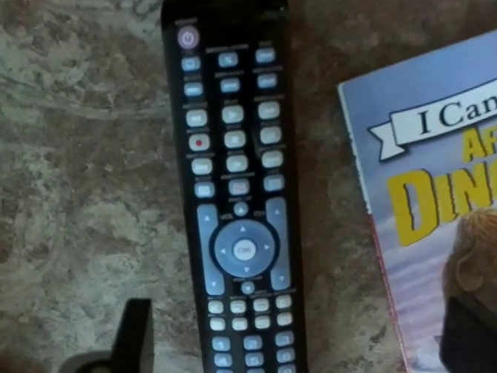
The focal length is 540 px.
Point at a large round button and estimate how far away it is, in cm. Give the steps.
Pixel: (243, 247)
Opposite edges: (216, 257), (274, 238)
Size in pixels = sqrt((274 - 216)^2 + (257 - 238)^2) = 61 px
Real size ≈ 2.5 cm
Depth = focal length * real size / size in pixels = 540 * 2.5 / 61 = 22.1 cm
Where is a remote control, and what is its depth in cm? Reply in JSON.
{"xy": [223, 20], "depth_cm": 19.6}
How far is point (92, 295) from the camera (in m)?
0.263
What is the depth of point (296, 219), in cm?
22.1
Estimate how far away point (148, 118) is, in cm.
23.4
